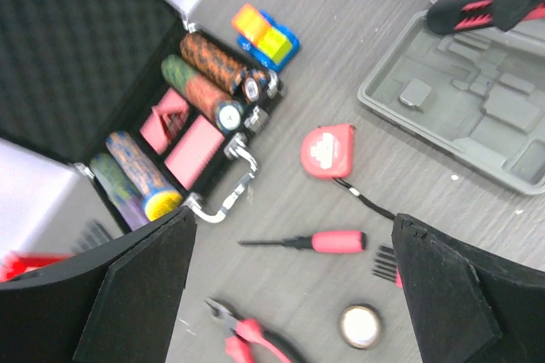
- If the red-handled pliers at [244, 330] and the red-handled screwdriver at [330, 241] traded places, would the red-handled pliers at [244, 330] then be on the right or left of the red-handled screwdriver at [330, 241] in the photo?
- right
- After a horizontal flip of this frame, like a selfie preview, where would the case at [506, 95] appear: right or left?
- left
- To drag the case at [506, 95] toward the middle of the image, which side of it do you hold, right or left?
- left
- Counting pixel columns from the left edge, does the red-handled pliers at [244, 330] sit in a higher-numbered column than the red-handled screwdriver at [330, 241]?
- no
